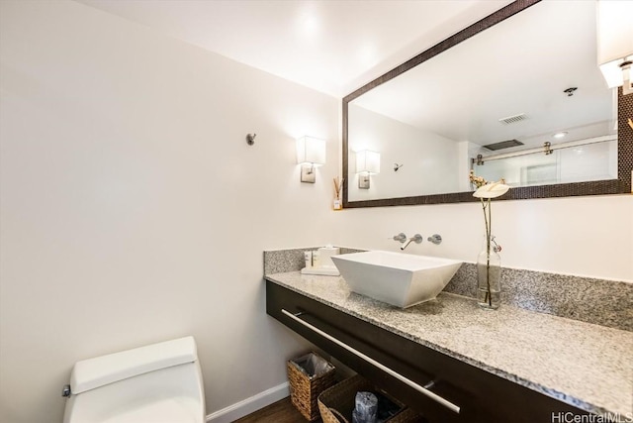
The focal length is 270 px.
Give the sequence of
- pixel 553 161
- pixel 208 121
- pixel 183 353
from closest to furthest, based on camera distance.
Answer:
1. pixel 553 161
2. pixel 183 353
3. pixel 208 121

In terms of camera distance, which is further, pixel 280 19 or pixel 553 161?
pixel 280 19

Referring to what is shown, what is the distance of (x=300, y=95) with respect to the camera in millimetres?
1921

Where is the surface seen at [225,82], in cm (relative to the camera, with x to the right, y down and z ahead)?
(-54, -76, 161)

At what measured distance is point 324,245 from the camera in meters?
2.05

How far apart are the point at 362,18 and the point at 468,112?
0.70 meters

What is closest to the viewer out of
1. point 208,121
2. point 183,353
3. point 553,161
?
point 553,161

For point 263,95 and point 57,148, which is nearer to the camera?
point 57,148

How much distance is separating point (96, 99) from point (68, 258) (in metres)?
0.73

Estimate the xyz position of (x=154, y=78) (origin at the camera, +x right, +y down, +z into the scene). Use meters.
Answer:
(-0.83, -0.68, 1.39)

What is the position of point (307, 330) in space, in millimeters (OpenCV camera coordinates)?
(-47, 597, 1368)

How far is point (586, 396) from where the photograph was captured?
556mm

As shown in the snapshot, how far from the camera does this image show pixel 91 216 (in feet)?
4.05

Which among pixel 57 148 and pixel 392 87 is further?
pixel 392 87

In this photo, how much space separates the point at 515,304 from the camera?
1117 mm

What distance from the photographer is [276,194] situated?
1.80m

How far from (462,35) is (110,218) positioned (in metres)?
1.90

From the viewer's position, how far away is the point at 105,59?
128cm

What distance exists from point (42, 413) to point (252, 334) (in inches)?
36.9

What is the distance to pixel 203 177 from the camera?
1524 millimetres

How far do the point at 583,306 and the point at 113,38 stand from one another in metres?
2.26

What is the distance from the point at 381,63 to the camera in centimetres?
171

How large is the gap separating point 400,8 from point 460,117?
597 mm
